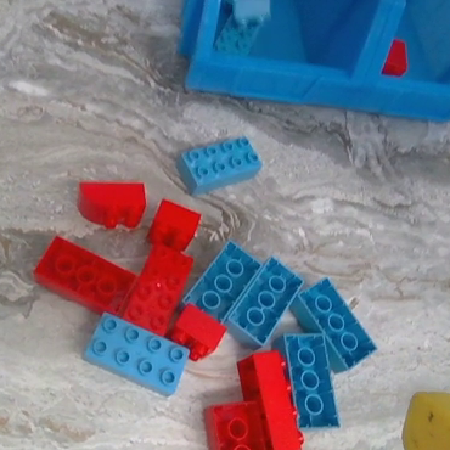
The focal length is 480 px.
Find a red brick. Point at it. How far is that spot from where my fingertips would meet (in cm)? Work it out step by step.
Where the fingertips would meet: at (167, 418), depth ≈ 9.3 cm
Red brick: at (84, 273), depth ≈ 32.8 cm
Forward = object depth − fingertip depth = 32.8 − 9.3 = 23.5 cm
Right of the fingertips ≈ -5.3 cm
Down from the fingertips ≈ -1.2 cm
Straight-line distance = √(forward² + right² + down²) = √(23.5² + (-5.3)² + (-1.2)²) = 24.1 cm
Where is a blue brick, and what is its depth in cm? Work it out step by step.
Position in the image: (139, 354)
Opposite edges: (93, 334), (182, 375)
Apparent size = √((182 − 93)² + (375 − 334)²) = 98 px
Real size ≈ 6.4 cm
Depth = focal length × real size ÷ apparent size = 480 × 6.4 ÷ 98 = 31.3 cm
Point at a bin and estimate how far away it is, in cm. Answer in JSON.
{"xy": [276, 79], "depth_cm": 40.7}
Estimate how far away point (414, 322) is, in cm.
38.9
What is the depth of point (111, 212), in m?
0.35
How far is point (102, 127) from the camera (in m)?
0.41
